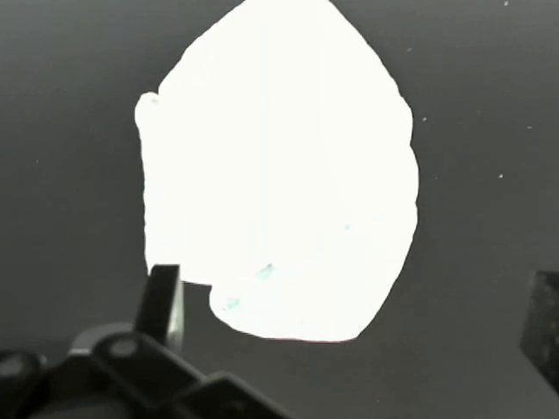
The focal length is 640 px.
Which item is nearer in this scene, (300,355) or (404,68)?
(404,68)

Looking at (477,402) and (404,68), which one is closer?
(404,68)

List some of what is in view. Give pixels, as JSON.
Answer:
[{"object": "cloth", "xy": [278, 154]}]

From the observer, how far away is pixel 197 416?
0.291ft

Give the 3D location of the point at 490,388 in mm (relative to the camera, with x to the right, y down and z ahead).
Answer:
(135, 115, 419)

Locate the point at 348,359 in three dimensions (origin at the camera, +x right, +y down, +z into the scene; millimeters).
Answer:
(44, 97, 415)

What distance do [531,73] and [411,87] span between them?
6.5 cm

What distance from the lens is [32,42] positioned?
358 mm

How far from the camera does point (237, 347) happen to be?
0.413m

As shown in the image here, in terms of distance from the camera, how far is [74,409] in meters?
0.108

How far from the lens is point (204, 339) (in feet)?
1.351

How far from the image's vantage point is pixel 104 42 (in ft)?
1.176

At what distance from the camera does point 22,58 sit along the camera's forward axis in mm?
361

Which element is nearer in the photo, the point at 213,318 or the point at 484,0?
the point at 484,0

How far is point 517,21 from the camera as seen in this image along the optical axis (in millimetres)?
354

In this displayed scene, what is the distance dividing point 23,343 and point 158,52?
214mm

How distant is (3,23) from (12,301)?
0.175 metres

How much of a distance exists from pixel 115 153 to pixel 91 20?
77mm
